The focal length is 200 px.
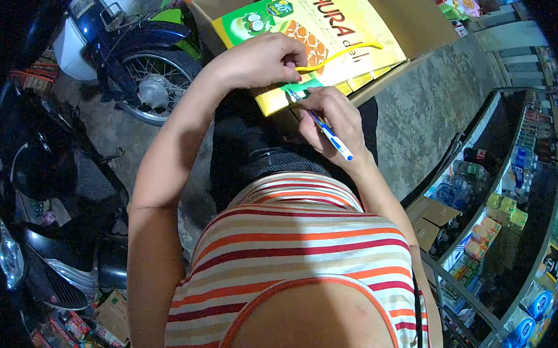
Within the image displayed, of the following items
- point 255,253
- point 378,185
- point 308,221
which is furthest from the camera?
point 378,185

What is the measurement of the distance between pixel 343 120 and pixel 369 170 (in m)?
0.104

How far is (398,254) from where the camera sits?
6.52 inches

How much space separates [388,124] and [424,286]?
39.63 inches

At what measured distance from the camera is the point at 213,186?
467 mm

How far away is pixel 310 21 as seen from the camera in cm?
25.1

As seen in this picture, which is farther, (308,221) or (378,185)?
(378,185)

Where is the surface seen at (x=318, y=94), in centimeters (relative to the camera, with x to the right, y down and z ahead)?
(4.8, -9.8, 22.3)

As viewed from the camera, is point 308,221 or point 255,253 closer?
point 255,253

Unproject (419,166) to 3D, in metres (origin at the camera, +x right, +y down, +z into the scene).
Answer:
(0.920, -0.064, 1.042)

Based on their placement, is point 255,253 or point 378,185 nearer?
point 255,253

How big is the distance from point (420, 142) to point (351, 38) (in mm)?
1106

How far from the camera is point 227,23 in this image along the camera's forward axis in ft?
0.797

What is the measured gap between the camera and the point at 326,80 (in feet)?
0.900

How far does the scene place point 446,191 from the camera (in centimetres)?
87.3

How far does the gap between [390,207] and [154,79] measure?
91.2 centimetres

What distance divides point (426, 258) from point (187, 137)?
967 millimetres

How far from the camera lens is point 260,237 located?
169 mm

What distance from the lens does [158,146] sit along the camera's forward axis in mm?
193

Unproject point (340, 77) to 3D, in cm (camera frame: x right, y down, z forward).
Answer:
(9.6, -15.6, 27.3)

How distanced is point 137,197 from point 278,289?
20.9cm

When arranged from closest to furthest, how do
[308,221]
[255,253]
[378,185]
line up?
[255,253]
[308,221]
[378,185]

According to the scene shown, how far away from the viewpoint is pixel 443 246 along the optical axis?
0.622m
